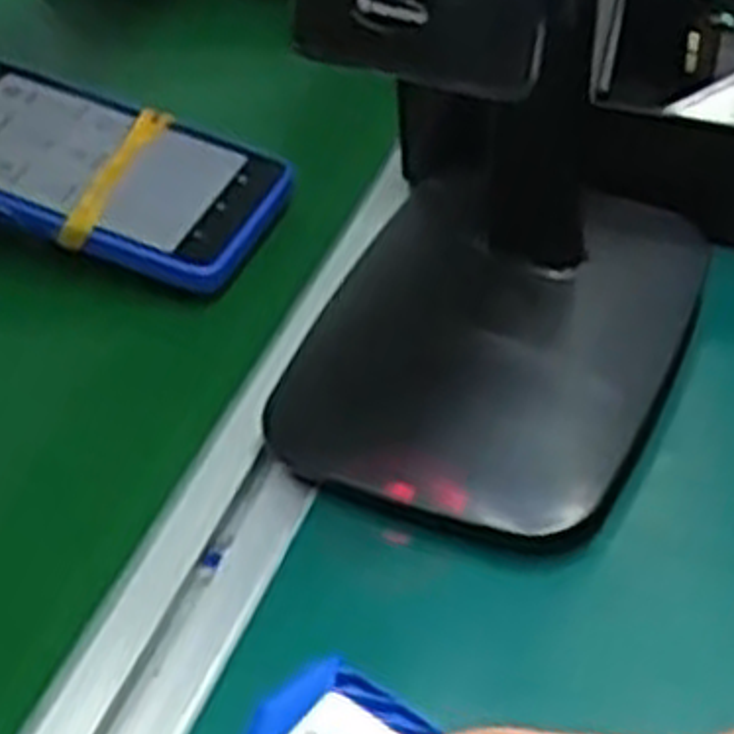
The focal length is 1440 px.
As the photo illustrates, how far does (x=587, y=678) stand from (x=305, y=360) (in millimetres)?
140

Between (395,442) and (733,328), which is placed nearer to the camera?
(395,442)

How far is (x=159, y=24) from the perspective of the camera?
77.7cm

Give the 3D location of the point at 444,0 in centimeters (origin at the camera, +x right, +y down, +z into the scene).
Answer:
(1.9, -8.7, 33.9)

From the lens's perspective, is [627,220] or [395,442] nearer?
[395,442]

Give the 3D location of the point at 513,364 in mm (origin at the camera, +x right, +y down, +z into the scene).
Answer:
(50, -1, 488)

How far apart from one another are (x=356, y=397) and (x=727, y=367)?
135 millimetres

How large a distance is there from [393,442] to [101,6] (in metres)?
0.412

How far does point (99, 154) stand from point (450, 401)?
0.631 ft

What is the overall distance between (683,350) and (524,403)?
7.1cm

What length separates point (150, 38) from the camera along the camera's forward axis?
30.94 inches

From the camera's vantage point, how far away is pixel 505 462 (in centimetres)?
47.2

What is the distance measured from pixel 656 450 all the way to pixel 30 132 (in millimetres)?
282

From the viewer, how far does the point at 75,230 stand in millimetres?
550

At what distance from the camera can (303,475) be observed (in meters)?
0.473

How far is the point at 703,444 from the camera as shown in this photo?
19.07 inches

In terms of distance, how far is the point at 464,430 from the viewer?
0.478 meters

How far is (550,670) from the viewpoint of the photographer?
0.455 metres

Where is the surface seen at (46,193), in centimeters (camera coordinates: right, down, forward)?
(-12.4, -6.7, 55.8)

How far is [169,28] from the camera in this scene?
0.777 m
